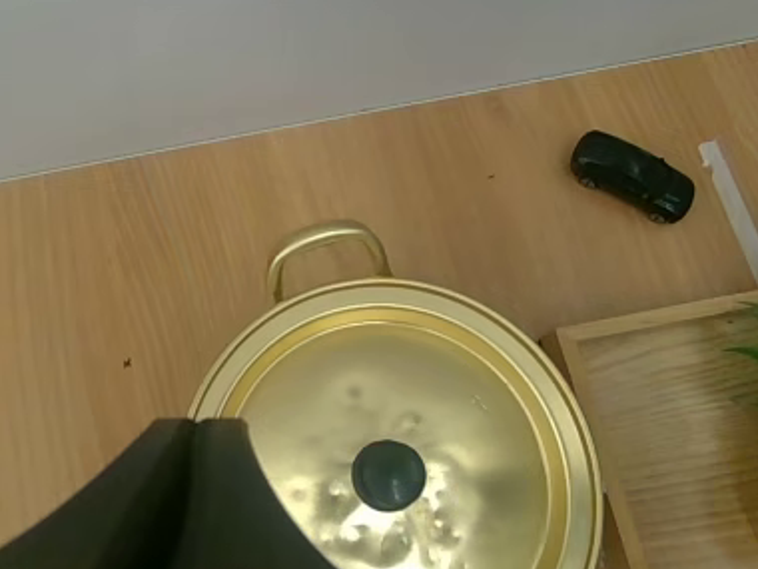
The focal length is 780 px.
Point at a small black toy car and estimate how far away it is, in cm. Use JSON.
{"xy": [633, 176], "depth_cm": 41.3}
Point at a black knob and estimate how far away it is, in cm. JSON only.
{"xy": [389, 478], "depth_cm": 29.2}
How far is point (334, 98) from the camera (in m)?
0.43
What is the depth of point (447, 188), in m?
0.44
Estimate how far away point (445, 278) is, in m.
0.42
